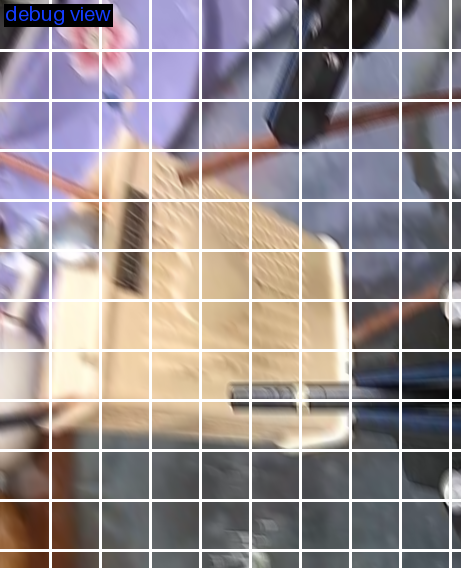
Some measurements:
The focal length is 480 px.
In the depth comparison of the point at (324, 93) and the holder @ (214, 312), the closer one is the point at (324, 93).
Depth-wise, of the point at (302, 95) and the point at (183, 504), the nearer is the point at (302, 95).
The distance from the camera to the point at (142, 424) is 21.2 centimeters.
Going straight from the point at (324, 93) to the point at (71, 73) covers 84.9 centimeters.
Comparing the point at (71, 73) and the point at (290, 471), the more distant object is the point at (71, 73).
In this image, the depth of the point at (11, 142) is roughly 98.0 centimeters.
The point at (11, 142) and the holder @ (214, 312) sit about 96.8 centimeters from each other.
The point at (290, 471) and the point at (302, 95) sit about 22.6 centimeters from each other.
